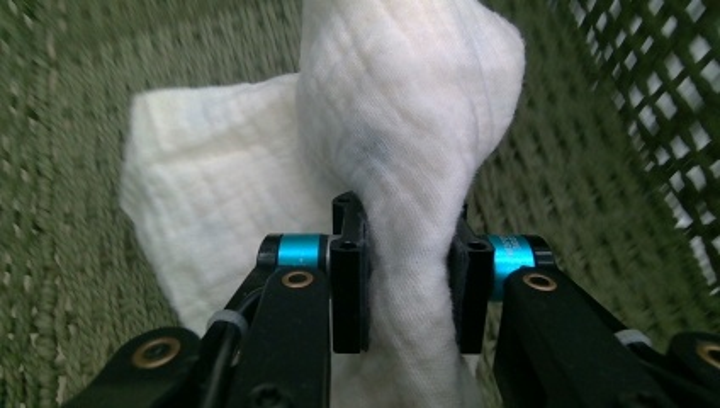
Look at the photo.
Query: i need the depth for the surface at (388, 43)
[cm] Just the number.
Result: 9.2
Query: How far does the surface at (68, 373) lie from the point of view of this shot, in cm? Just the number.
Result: 15.1
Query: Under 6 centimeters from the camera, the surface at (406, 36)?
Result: no
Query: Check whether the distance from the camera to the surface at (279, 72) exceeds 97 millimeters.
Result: yes
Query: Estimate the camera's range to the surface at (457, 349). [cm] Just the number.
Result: 8.3
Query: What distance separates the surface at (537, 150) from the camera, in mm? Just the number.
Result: 169
